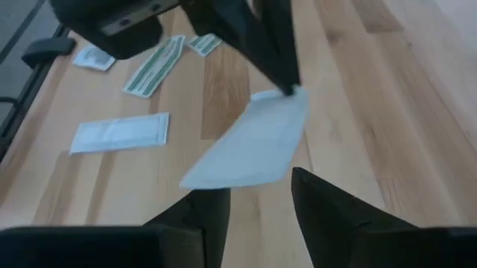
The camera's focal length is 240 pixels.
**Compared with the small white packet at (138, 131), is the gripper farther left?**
No

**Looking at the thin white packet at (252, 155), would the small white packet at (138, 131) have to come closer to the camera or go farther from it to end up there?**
Closer

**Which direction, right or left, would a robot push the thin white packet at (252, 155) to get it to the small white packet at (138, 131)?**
Left

